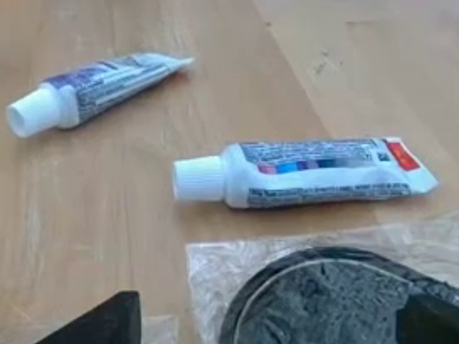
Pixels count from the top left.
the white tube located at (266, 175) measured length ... 4in
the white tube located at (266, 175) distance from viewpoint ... 8in
